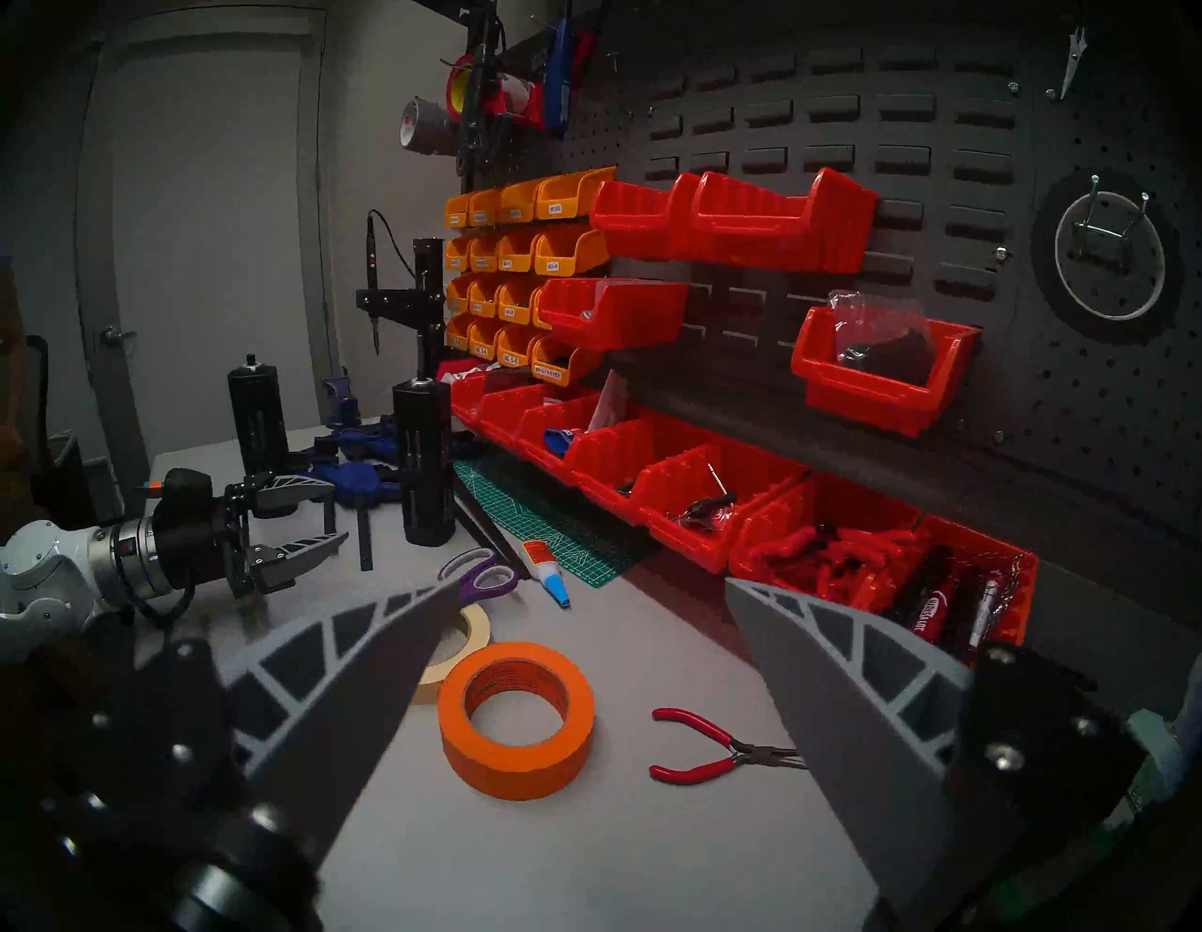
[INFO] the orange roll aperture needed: 10.9 cm
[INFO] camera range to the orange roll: 28.8 cm
